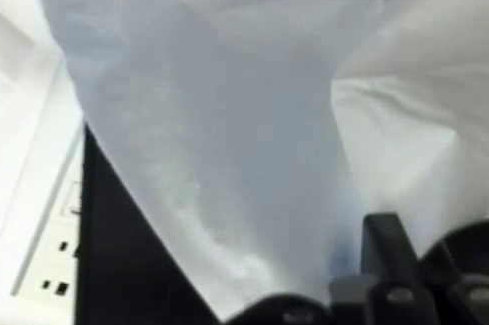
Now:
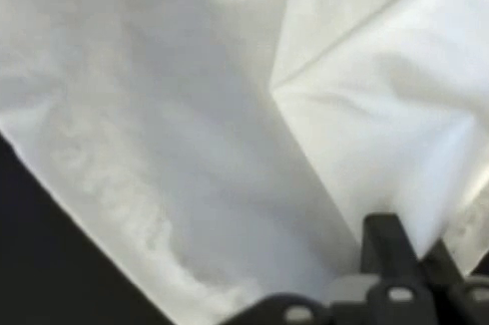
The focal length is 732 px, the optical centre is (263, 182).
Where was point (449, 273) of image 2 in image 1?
on the gripper
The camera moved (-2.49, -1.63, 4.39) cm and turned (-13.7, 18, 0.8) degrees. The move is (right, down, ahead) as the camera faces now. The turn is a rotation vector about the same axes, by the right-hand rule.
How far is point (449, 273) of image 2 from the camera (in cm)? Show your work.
Match in image 1: it moves with the camera, so can't triangulate
Depth ~ 14.0 cm
